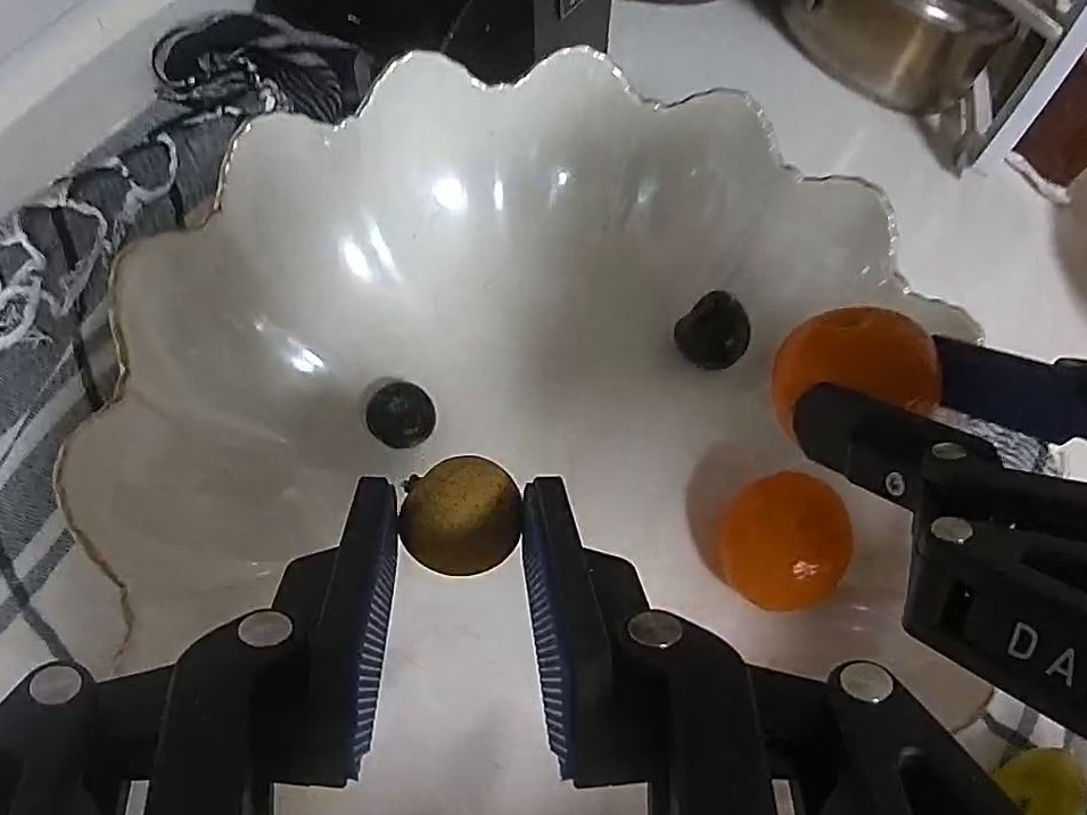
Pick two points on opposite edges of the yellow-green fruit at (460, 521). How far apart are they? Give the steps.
Physical size ≈ 2.1 cm
Endpoints: (460, 457), (460, 575)
Apparent size = 575 - 457 = 118 px
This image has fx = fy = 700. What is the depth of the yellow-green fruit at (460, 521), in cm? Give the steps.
Depth = focal length · physical size / apparent size = 700 · 2.1 / 118 = 12.5 cm
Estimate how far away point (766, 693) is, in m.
0.066
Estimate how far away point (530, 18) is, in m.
0.252
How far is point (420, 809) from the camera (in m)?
0.154
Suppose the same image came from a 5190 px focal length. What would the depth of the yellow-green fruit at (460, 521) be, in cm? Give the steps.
Depth = focal length · physical size / apparent size = 5190 · 2.1 / 118 = 92.4 cm
